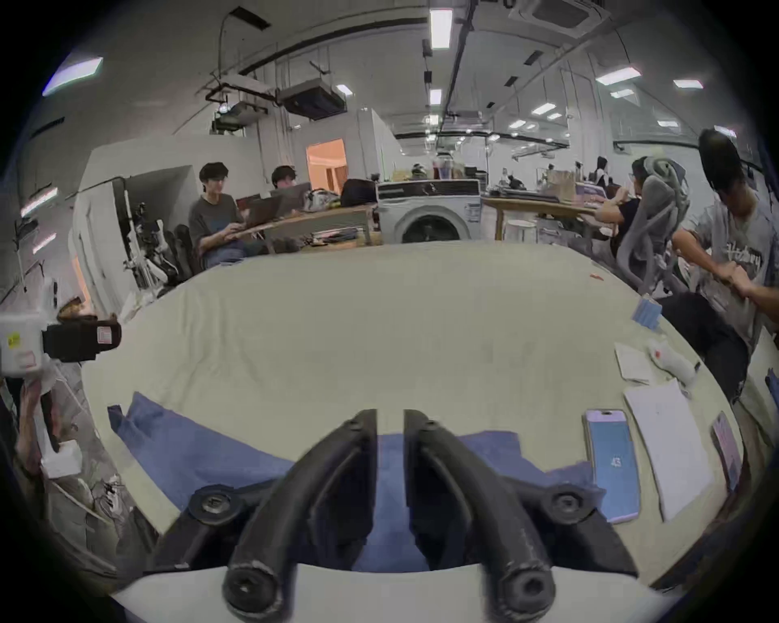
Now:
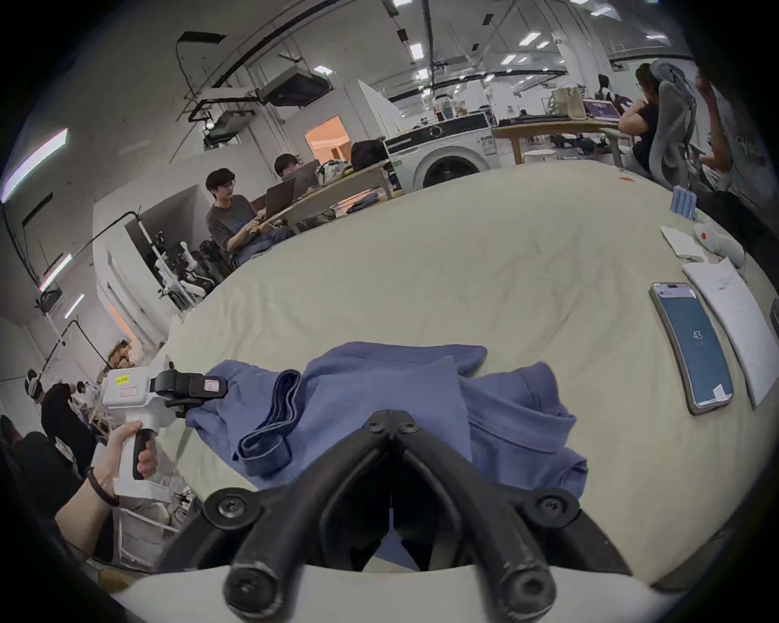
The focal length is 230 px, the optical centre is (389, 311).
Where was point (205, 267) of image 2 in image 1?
[174, 251]
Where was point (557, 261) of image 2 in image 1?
[505, 372]
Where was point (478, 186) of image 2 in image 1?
[454, 258]
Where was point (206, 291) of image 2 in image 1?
[168, 280]
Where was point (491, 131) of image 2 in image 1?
[480, 200]
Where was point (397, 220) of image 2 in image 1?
[368, 277]
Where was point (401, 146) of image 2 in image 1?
[392, 195]
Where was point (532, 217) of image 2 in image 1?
[495, 313]
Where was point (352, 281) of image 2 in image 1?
[312, 342]
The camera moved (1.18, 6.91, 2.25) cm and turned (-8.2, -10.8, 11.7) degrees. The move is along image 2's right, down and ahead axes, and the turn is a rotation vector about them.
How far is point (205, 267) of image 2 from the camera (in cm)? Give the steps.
Same point in image 1: (174, 251)
Lens distortion: too large to triangulate
Depth ≈ 383.4 cm
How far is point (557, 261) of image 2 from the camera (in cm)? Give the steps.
Same point in image 1: (505, 372)
Lens distortion: too large to triangulate
Depth ≈ 23.8 cm
